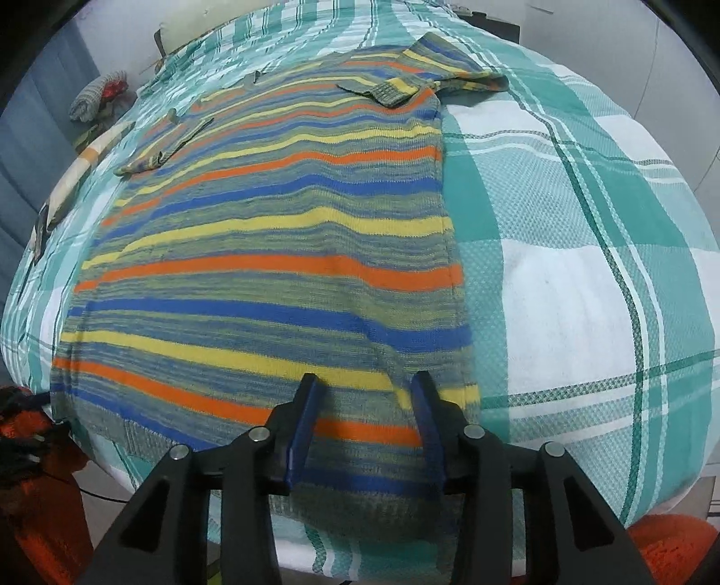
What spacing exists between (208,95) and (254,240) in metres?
0.404

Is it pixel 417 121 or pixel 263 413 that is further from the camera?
pixel 417 121

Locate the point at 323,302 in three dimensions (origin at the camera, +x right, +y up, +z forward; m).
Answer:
(-0.017, 0.002, 0.123)

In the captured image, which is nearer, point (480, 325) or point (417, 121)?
point (480, 325)

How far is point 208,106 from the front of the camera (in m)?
0.281

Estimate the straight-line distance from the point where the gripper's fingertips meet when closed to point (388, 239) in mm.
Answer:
71

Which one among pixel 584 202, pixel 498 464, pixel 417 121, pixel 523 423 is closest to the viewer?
pixel 498 464

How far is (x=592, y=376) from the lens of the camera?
92mm

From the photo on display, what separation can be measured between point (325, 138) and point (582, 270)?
0.187 m

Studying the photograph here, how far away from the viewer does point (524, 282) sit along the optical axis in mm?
120

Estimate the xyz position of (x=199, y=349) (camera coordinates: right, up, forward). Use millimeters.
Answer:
(-82, -21, 123)

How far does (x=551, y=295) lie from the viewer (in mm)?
113

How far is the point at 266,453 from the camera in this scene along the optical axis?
0.069 meters

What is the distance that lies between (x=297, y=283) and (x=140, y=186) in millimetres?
268

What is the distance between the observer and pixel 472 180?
0.147 m

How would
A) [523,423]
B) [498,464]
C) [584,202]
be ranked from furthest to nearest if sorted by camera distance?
1. [584,202]
2. [523,423]
3. [498,464]

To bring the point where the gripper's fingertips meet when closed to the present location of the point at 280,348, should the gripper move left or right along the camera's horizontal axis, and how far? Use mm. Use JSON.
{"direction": "left", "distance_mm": 37}

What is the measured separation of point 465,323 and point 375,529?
0.321 ft

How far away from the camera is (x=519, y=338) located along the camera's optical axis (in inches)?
4.33

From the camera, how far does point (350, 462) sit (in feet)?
0.324

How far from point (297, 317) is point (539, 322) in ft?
0.370

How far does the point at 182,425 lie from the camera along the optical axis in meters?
0.111

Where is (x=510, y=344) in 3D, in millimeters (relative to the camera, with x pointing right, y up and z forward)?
(66, -16, 110)

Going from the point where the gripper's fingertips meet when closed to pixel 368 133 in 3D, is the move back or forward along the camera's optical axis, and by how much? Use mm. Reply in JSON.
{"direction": "forward", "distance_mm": 39}

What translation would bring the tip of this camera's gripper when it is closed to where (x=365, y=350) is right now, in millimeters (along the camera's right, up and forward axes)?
(1, 19, -14)

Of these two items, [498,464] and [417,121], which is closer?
[498,464]

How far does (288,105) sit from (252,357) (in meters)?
0.244
